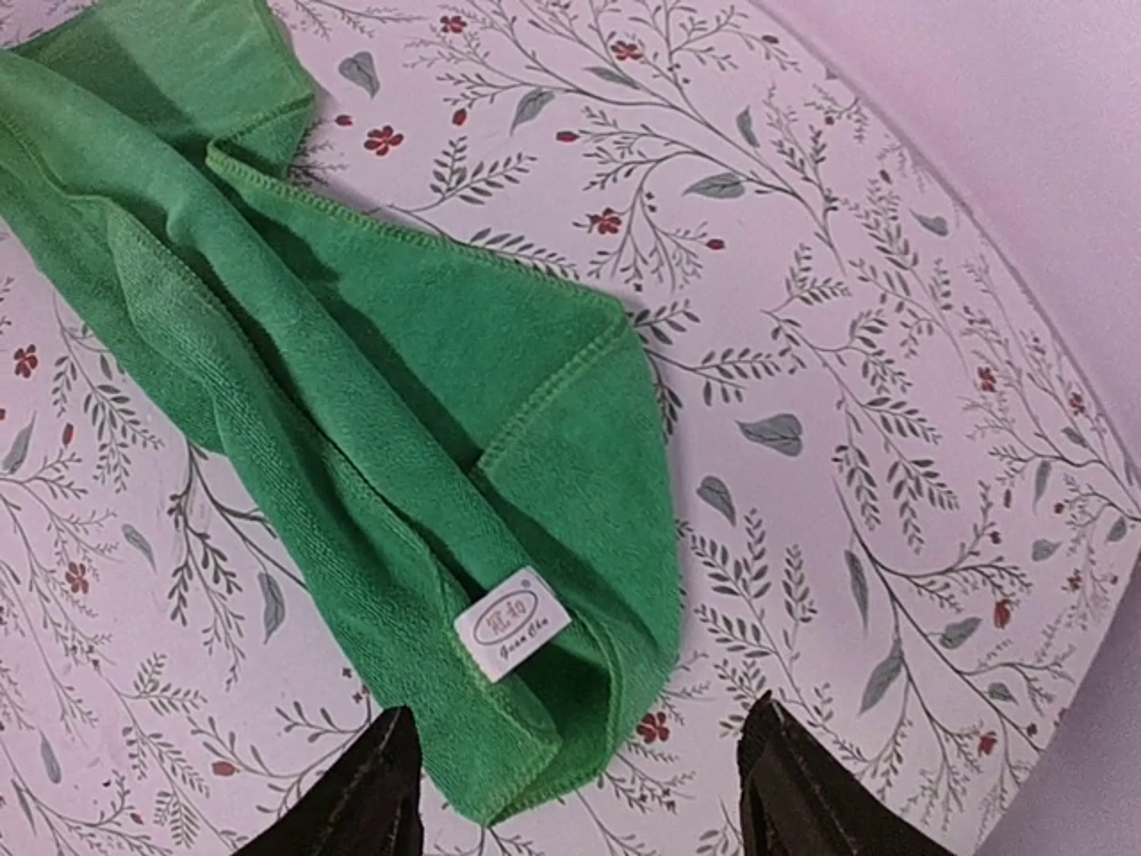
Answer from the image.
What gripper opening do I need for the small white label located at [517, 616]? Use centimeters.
2.4 cm
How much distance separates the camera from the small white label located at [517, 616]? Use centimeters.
19.4 cm
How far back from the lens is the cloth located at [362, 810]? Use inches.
2.6 in
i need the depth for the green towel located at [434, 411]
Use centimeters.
22.6 cm
